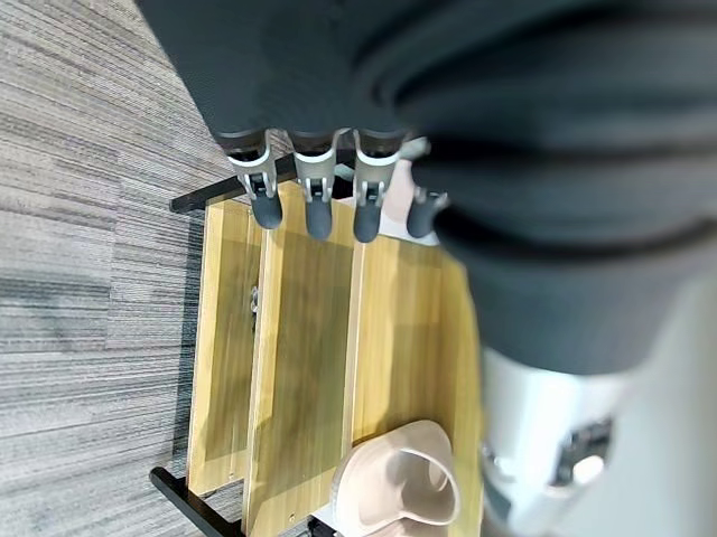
What's the range from the camera to the point at (313, 203)? Reply in plain English.
Approximately 15.9 cm.
Need depth of the point at (232, 87) from the camera. Reply in plain English.
Approximately 6.8 cm.
Along the optical axis, what's the offset from the point at (527, 519) to the point at (317, 399)? Reply in plain English.
Something like 46.2 cm.
How far does the point at (24, 482) lie from the point of view of this shot? Reply in plain English.
About 50.1 cm from the camera.
How far is the point at (215, 458) from me, looking through this camera? Reply in plain English.
Somewhere near 62.6 cm.
